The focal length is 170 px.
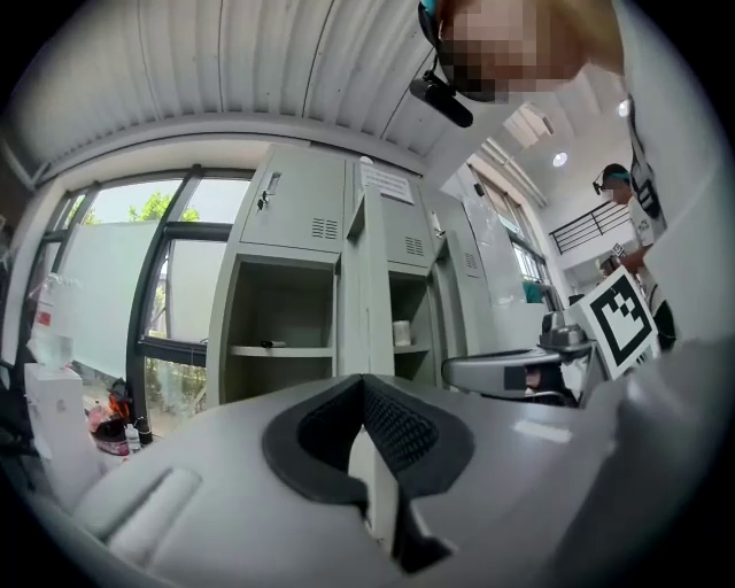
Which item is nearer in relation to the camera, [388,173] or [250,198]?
[250,198]

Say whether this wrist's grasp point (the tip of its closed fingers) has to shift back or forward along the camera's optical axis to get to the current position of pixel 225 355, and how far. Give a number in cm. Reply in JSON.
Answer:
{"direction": "forward", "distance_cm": 19.2}

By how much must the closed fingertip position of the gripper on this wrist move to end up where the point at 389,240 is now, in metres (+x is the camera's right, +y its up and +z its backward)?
(0.067, 0.211, -0.406)

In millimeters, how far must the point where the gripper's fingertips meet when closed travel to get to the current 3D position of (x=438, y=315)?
423

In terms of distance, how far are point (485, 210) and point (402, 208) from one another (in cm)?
72.9

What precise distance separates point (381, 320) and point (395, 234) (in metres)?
0.45

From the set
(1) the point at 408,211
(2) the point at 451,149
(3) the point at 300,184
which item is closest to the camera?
(3) the point at 300,184

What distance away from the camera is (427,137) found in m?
1.32

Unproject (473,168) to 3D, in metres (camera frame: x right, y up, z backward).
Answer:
(2.793, 3.195, -3.476)

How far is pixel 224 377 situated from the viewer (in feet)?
0.94

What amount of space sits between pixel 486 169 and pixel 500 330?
5.27 metres

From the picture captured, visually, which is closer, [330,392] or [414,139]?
[330,392]

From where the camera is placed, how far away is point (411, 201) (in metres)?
0.61

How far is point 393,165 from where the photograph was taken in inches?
57.07

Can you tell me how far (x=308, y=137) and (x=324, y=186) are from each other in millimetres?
1192

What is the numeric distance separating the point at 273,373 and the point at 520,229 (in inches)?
228.56

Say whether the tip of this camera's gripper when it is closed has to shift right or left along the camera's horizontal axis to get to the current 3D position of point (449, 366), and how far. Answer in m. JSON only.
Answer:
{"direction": "right", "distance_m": 0.069}

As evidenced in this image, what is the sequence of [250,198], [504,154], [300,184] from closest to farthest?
1. [250,198]
2. [300,184]
3. [504,154]

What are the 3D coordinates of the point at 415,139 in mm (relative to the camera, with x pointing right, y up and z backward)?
(494, 1512, -1354)

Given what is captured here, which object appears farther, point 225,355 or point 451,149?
point 451,149

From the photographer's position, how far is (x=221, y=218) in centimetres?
107.9

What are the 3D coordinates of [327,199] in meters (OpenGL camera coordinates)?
(-0.113, 0.281, -0.482)

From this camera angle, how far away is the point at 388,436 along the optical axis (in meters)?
0.08

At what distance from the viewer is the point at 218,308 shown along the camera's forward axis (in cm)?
30.4

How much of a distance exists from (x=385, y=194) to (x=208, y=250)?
1.30m

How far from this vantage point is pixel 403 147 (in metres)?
1.44

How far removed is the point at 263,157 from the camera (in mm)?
448
